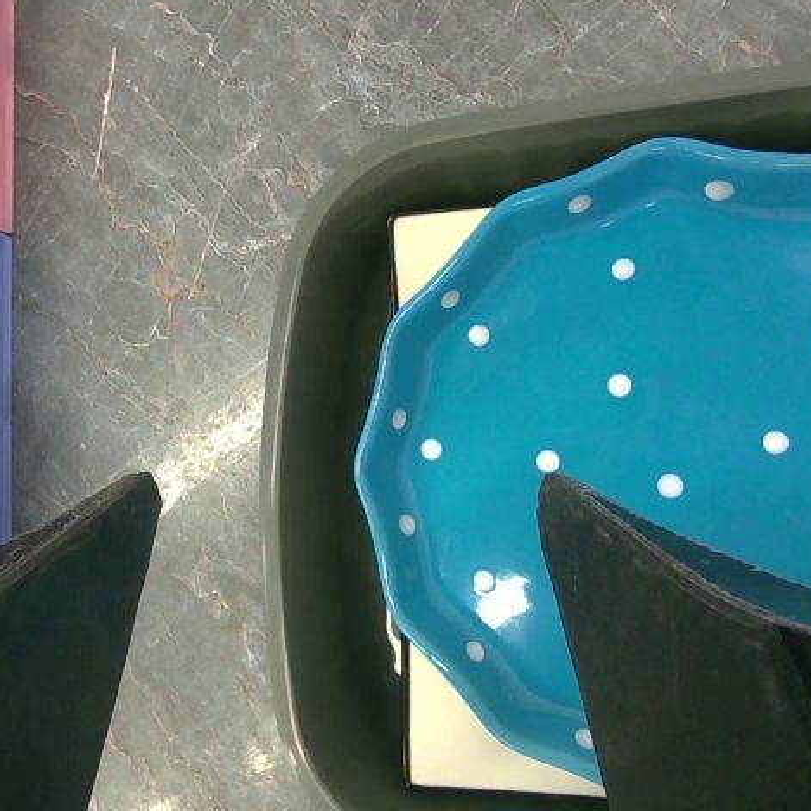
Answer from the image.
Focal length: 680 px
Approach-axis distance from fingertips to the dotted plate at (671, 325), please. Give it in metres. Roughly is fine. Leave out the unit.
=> 0.07
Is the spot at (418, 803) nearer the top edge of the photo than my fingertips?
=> no
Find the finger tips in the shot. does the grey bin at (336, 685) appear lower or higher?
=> lower
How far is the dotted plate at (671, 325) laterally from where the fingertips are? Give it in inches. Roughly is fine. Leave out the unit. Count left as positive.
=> -4
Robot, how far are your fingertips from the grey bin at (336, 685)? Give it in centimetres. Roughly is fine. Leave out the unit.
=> 14
